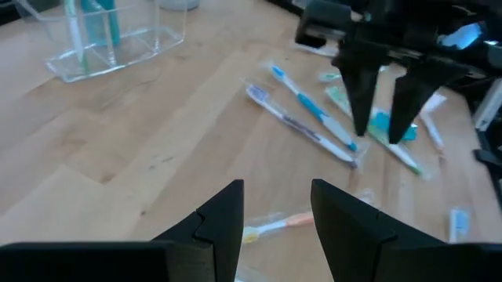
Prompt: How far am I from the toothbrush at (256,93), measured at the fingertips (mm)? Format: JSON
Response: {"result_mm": 277}

